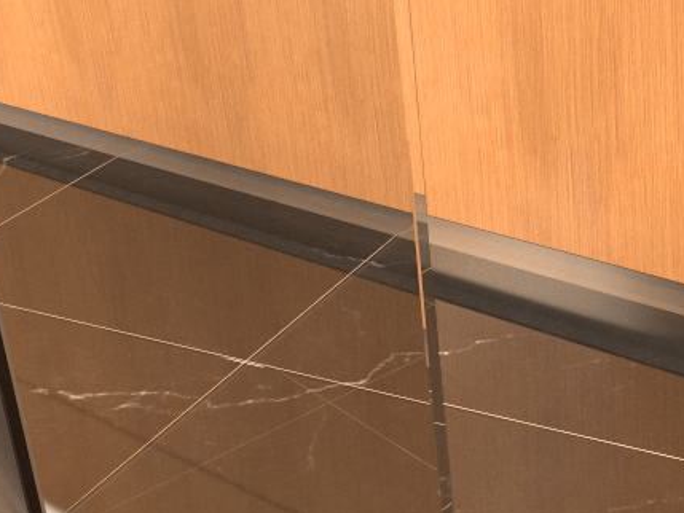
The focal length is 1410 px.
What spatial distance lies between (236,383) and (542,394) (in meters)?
1.05

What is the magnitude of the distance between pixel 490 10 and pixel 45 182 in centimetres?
124

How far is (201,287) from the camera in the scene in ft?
5.44

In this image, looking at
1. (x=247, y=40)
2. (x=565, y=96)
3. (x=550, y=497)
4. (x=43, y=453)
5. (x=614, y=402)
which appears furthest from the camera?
(x=565, y=96)

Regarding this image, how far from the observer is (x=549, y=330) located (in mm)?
2819

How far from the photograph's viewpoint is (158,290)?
1.72m

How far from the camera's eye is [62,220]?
1.81 m

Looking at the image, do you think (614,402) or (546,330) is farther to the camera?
(546,330)

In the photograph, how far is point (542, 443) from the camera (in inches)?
97.3

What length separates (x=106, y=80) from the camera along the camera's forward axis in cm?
163

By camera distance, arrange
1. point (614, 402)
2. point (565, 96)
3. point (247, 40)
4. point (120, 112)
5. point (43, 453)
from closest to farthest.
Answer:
point (247, 40), point (120, 112), point (43, 453), point (614, 402), point (565, 96)

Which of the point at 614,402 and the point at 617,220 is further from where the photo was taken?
the point at 617,220

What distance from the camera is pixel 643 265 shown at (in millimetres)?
2767

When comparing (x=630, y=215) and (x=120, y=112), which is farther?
(x=630, y=215)

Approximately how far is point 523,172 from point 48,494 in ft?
3.99

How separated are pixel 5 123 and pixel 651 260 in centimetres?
140

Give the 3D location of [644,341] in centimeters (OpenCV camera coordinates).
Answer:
(58, 16, 274)

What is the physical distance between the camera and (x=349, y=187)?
4.64 ft

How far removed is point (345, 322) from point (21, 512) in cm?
95

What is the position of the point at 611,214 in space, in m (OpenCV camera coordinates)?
(0.53, -0.08, 2.77)

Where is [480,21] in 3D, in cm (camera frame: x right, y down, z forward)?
(27, -47, 280)

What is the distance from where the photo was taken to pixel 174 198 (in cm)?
163

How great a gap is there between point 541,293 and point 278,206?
5.05 feet
